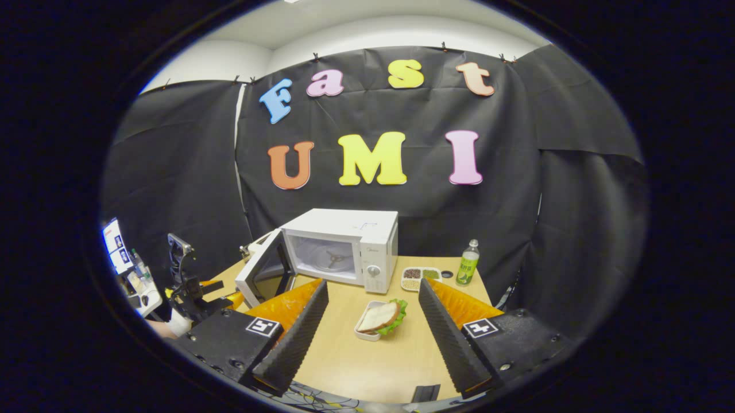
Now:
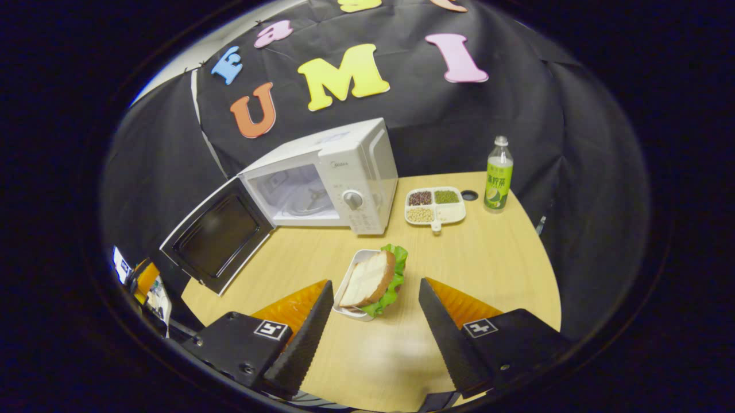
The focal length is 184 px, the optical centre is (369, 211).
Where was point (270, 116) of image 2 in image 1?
[304, 176]
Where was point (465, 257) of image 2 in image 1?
hidden
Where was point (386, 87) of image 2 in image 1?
[403, 180]
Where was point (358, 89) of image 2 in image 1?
[382, 176]
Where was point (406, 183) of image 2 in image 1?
[403, 261]
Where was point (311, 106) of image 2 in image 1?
[341, 181]
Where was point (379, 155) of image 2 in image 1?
[393, 242]
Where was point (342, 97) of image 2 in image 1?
[368, 180]
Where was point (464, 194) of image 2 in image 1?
[443, 273]
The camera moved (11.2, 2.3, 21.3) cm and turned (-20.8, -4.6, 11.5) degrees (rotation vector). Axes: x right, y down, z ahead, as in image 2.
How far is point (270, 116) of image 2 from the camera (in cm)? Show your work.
In image 1: (304, 176)
Lens distortion: too large to triangulate
Depth by eye ≈ 71.5 cm
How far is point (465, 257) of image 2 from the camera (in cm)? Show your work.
In image 1: hidden, so can't triangulate
Depth by eye ≈ 35.1 cm
